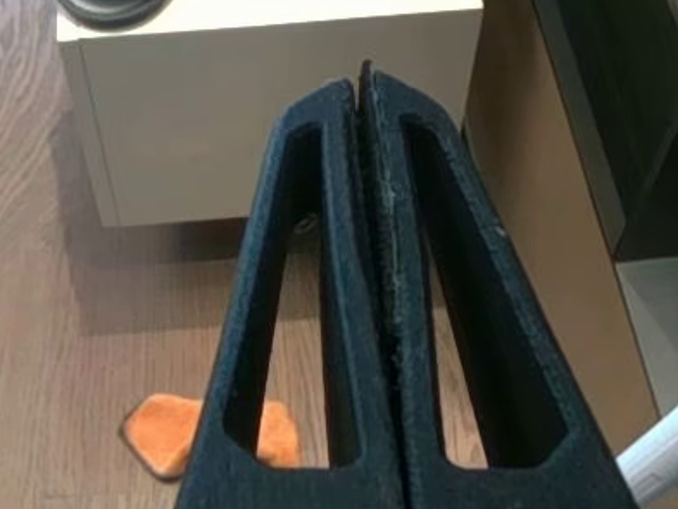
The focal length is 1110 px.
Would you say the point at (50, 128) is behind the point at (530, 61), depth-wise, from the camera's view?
yes
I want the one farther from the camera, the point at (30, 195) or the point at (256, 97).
the point at (30, 195)
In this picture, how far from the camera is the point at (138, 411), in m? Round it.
around 1.18 meters
